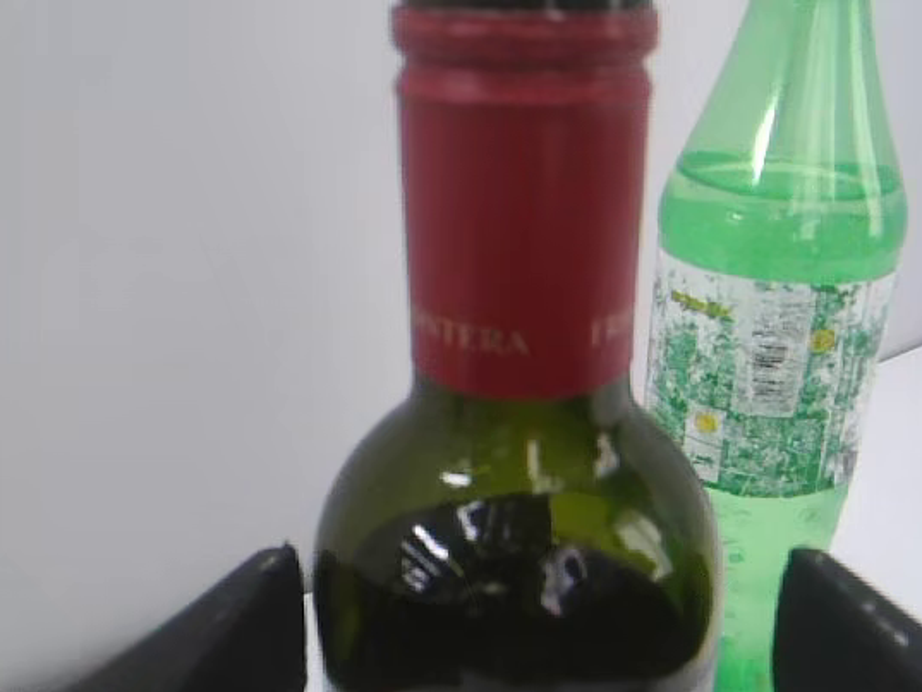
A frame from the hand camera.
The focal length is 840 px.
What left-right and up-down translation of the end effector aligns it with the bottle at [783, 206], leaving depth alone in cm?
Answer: Right 5.7 centimetres, up 4.3 centimetres
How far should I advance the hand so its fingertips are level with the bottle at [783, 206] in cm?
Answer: 9.6 centimetres
